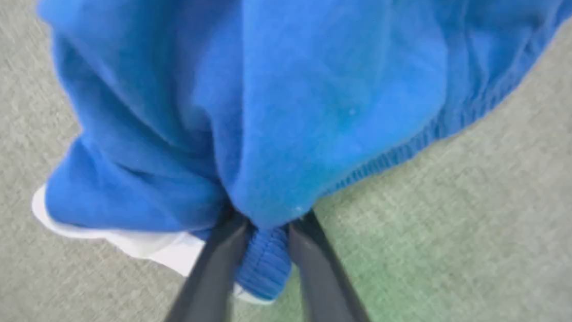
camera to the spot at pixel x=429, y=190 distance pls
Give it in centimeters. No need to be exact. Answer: Approximately 10 cm.
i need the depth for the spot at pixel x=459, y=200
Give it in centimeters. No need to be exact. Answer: It's roughly 10 cm from the lens.
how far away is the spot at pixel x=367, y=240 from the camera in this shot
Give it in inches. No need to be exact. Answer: Approximately 4 in.
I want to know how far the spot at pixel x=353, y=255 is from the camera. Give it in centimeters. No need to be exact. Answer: It's about 10 cm away.
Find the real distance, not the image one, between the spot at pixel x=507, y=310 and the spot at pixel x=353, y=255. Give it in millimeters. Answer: About 67 mm apart.
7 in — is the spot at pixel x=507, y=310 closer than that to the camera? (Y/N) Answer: Y
